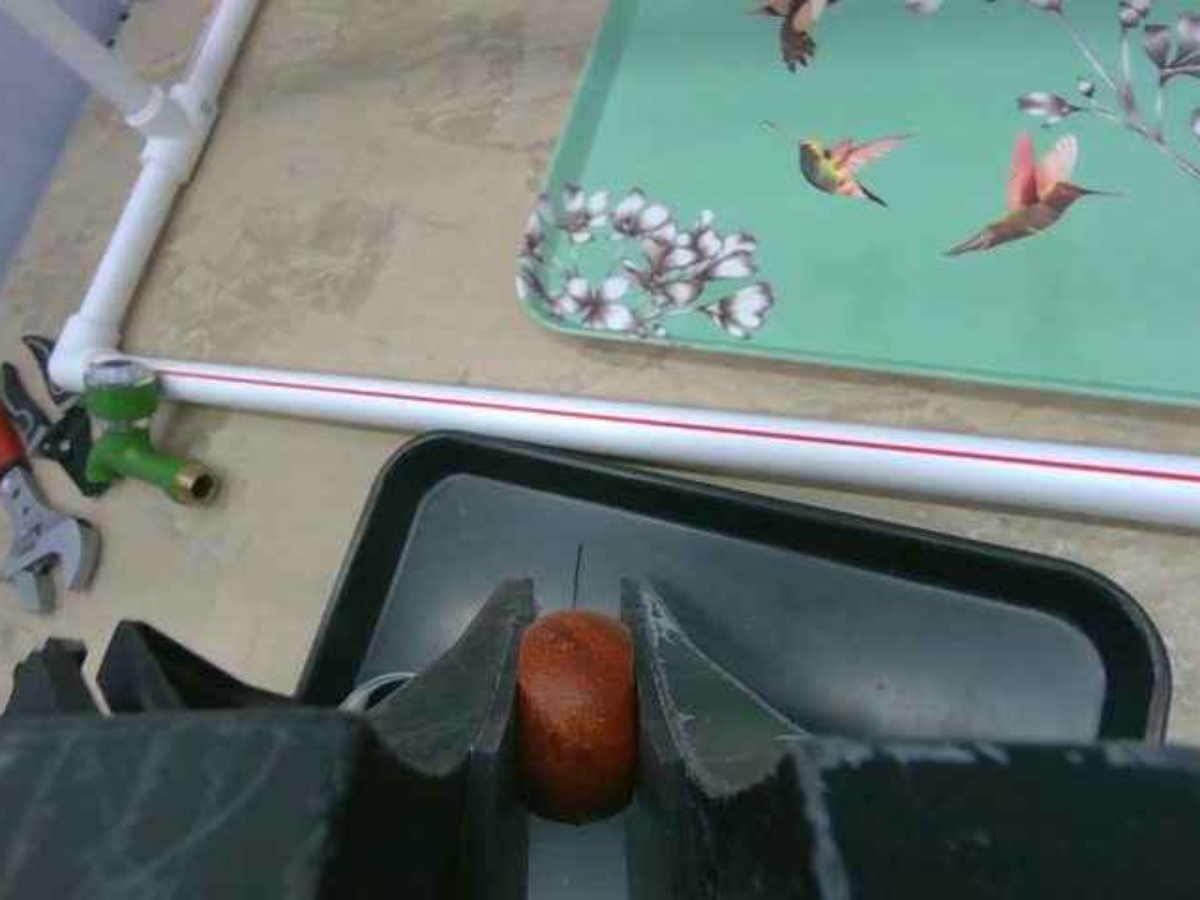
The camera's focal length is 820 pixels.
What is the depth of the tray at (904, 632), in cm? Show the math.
True size ~ 34.0 cm
Opposite edges: (345, 566), (1144, 613)
Apparent size = sqrt((1144 - 345)**2 + (613 - 566)**2) = 800 px
Distance = focal length * true size / apparent size = 820 * 34.0 / 800 = 34.9 cm
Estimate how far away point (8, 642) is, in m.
0.520
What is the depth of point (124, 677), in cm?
24.4
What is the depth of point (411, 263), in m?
0.487
